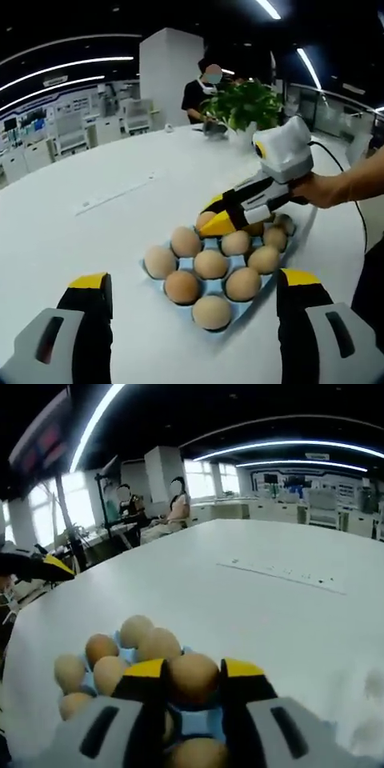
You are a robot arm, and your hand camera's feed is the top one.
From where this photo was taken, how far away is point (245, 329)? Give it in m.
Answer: Looks like 0.151m.
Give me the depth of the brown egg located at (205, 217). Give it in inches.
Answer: Roughly 9.9in from the viewpoint.
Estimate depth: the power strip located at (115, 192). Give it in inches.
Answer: I'd estimate 16.6in.
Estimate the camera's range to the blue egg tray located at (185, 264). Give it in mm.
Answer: Depth: 205mm.
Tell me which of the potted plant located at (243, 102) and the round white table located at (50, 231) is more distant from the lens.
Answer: The potted plant lies farther out.
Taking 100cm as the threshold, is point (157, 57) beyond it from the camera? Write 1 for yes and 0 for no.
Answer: 1
